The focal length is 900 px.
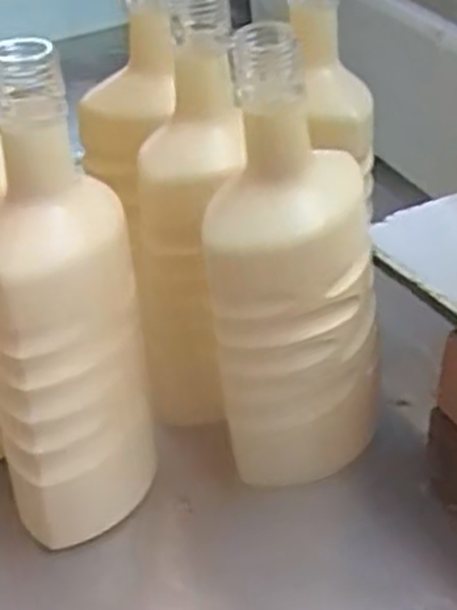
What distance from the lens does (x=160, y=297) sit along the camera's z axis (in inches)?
20.14

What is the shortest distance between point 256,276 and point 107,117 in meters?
0.159

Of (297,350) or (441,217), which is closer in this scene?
(297,350)

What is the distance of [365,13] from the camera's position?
543mm

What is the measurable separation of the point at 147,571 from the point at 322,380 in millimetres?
135

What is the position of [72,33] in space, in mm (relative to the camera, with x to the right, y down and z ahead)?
(-186, -325, 1071)

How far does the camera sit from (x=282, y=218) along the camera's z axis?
0.415 m

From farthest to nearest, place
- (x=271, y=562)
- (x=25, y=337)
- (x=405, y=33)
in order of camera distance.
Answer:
(x=405, y=33)
(x=271, y=562)
(x=25, y=337)

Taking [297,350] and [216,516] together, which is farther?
[216,516]

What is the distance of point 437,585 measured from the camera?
0.461 m

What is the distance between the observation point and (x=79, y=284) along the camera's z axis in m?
0.420

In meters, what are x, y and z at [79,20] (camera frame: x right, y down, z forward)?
(-0.176, -0.337, 1.058)

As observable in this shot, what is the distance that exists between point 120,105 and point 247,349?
0.169 m

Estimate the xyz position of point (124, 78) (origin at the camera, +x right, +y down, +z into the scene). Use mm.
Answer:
(-62, -134, 530)

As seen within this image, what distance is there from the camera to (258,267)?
417 millimetres

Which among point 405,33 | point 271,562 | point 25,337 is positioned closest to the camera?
point 25,337

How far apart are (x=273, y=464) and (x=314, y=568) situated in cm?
6.0

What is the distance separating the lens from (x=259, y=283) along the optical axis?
423 millimetres

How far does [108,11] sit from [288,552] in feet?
2.456

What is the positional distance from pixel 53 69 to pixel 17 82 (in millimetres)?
20

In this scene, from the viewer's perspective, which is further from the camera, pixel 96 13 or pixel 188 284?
pixel 96 13

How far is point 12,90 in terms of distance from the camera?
38.3 cm

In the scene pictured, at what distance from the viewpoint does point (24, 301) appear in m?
0.407
